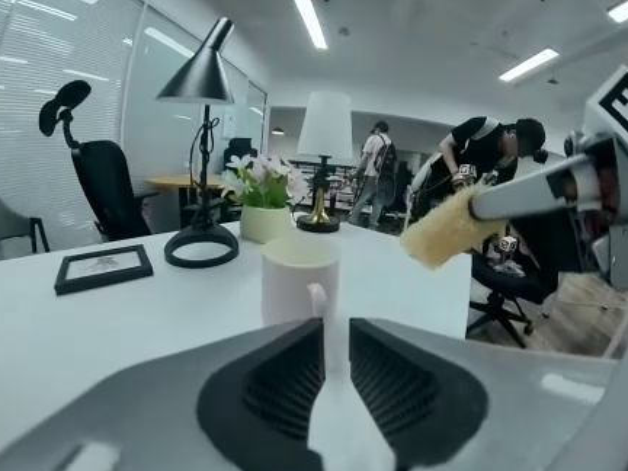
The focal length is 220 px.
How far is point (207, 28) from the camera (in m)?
2.035
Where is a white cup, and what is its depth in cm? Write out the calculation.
Location: (298, 260)
Edge pixels: (262, 278), (337, 278)
Size in pixels = 337 − 262 = 75 px
Real size ≈ 6.9 cm
Distance = focal length × real size / size in pixels = 220 × 6.9 / 75 = 20.2 cm
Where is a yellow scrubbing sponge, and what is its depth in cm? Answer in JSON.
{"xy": [448, 230], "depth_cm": 18.4}
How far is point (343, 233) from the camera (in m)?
0.618
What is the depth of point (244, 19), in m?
2.579
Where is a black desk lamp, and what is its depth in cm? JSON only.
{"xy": [199, 82], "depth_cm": 29.4}
